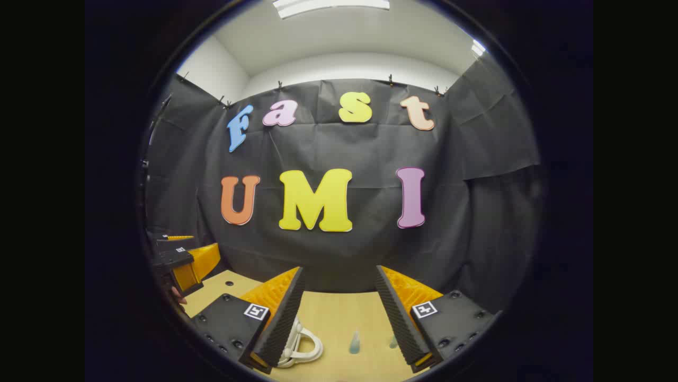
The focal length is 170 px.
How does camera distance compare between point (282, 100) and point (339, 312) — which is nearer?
point (339, 312)

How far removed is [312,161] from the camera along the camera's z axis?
893mm

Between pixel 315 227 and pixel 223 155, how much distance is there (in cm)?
91.5

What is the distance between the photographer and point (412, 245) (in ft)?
2.762

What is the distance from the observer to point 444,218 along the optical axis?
0.836 metres

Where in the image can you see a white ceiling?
(344,48)

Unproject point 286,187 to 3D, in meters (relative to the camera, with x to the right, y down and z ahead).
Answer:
(-0.268, -0.125, 0.903)

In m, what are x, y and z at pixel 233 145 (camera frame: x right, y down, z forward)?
(-0.730, -0.497, 1.007)

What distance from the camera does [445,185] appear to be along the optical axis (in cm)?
84.7

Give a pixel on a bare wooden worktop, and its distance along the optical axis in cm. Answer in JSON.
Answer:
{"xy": [339, 318], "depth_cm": 61.2}

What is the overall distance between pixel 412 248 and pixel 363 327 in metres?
0.521

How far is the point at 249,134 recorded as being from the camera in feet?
3.212

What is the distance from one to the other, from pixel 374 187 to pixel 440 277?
725 millimetres

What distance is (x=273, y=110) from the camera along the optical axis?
3.089 ft

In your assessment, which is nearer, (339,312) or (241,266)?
(339,312)

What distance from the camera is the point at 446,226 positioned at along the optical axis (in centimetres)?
83.3

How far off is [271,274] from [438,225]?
1016 mm

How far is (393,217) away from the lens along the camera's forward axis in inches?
33.25
